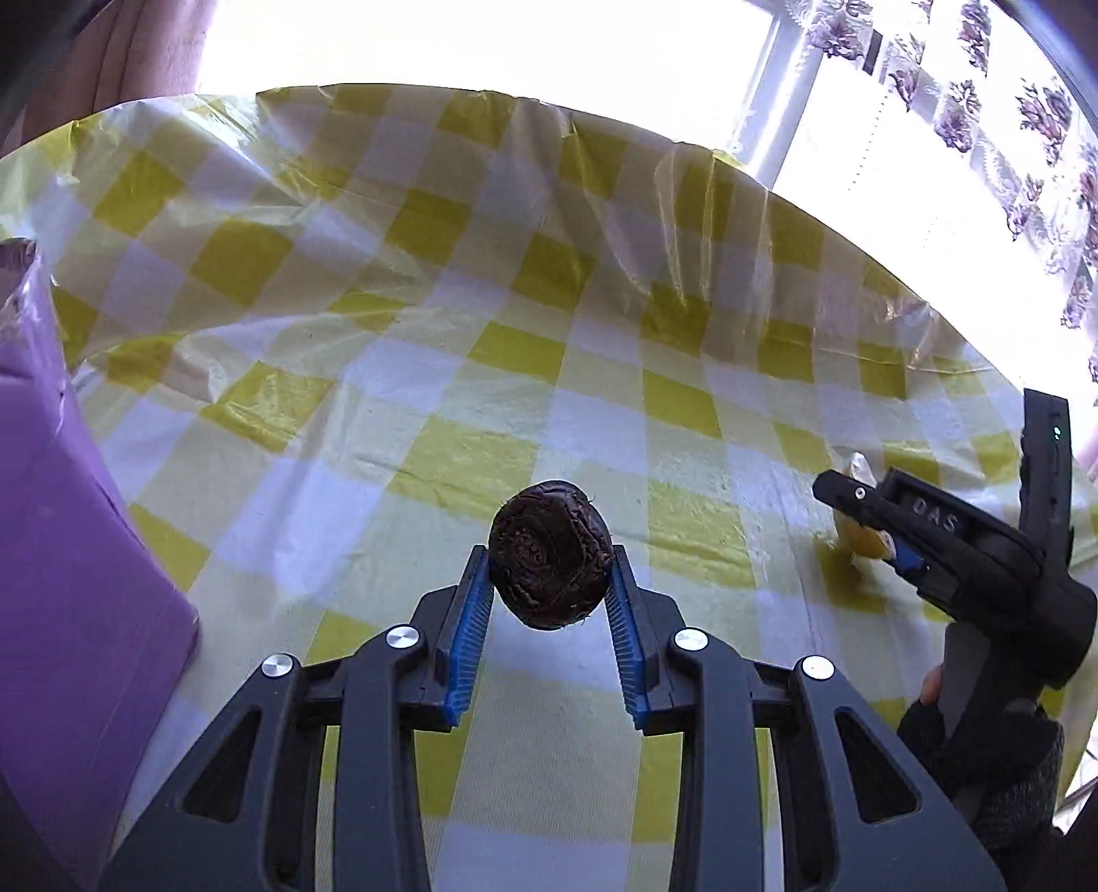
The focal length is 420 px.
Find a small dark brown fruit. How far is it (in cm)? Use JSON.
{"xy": [550, 552], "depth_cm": 11.0}
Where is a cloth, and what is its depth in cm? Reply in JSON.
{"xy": [344, 317], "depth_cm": 24.3}
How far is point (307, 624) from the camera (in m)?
0.116
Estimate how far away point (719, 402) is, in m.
0.296
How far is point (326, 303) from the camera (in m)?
0.250
